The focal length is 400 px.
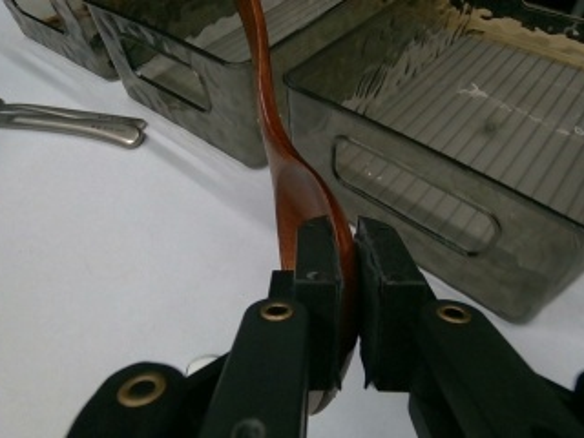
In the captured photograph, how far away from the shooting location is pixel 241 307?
0.203 metres

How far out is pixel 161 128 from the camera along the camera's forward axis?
0.970ft

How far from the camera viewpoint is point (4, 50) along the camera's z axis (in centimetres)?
38.8

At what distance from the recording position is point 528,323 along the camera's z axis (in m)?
0.188

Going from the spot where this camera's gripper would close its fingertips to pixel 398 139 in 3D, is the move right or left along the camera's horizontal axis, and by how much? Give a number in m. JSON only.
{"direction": "right", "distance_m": 0.032}

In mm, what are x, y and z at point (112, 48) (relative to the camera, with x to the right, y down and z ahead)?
(-127, -121, 283)

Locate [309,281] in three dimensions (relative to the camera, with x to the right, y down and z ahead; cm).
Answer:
(0.3, 1.2, 7.4)

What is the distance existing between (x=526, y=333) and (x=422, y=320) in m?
0.152

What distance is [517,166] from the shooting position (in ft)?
0.816

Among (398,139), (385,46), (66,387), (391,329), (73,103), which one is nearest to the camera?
(391,329)

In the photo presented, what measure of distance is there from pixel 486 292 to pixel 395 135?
0.293ft

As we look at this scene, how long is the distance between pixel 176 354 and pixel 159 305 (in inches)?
1.15

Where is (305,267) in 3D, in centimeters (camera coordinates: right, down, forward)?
(0.3, 1.0, 7.9)

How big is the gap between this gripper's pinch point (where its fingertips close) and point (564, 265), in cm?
9.8

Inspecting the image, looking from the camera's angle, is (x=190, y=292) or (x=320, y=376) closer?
(x=320, y=376)

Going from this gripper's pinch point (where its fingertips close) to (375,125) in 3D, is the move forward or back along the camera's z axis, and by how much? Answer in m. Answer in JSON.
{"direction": "forward", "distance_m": 0.056}

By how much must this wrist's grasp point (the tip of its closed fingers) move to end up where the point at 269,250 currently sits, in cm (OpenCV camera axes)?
(-2.4, 1.1, 11.1)

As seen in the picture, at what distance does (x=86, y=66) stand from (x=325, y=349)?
14.53 inches

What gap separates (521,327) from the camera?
188mm

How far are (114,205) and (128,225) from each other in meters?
0.021

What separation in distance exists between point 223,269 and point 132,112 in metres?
0.169

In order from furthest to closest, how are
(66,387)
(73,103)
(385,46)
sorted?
1. (73,103)
2. (385,46)
3. (66,387)

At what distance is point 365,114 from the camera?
0.924 feet

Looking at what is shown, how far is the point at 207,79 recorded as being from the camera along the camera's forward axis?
22.6 cm

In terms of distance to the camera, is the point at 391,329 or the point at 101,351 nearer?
the point at 391,329

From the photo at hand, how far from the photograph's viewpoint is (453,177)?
0.155m
